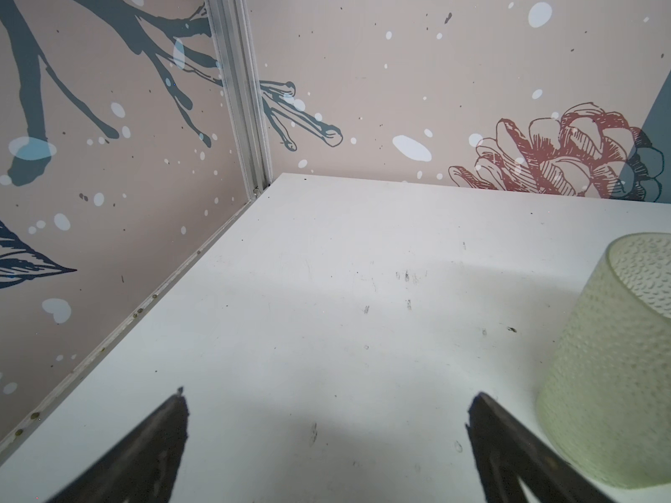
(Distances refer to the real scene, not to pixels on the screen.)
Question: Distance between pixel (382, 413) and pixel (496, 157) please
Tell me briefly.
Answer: About 39.0 cm, straight-line.

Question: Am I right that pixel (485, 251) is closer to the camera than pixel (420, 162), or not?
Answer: Yes

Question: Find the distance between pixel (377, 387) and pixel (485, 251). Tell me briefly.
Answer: It's about 20.1 cm.

